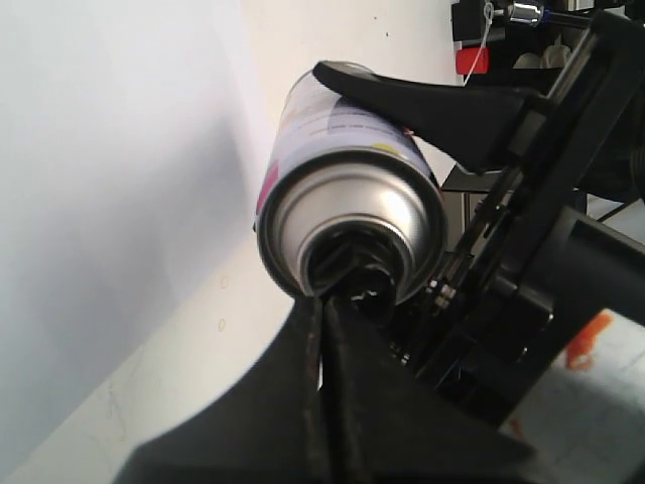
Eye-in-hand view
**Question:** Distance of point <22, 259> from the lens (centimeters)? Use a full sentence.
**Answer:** The depth of point <22, 259> is 17.5 cm.

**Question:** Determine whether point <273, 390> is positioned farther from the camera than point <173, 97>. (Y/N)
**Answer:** N

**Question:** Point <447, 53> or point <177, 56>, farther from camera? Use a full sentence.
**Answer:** Looking at point <447, 53> and point <177, 56>, the one further back is point <447, 53>.

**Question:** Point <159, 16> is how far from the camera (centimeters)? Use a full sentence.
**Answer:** The camera sees point <159, 16> at a depth of 22.0 cm.

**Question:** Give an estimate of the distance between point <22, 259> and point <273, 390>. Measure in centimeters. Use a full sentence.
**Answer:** The distance of point <22, 259> from point <273, 390> is about 13.9 cm.

